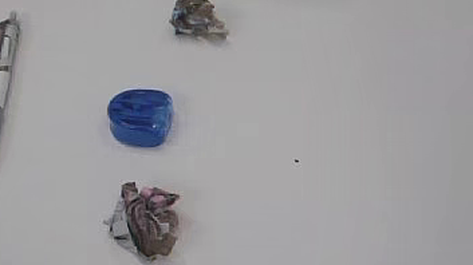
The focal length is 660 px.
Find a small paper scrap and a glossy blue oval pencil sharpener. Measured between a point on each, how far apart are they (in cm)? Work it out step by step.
Small paper scrap: pixel (193, 18), depth ≈ 46.8 cm
Glossy blue oval pencil sharpener: pixel (140, 113), depth ≈ 42.0 cm
Offset in the image plane ≈ 7.8 cm
Depth offset = 46.8 - 42.0 = 4.8 cm
Distance = sqrt(offset in the image plane^2 + depth offset^2) = sqrt(7.8^2 + 4.8^2) = 9.2 cm
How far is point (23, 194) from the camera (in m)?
0.40
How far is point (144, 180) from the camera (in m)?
0.41
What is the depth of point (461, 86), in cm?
45.6
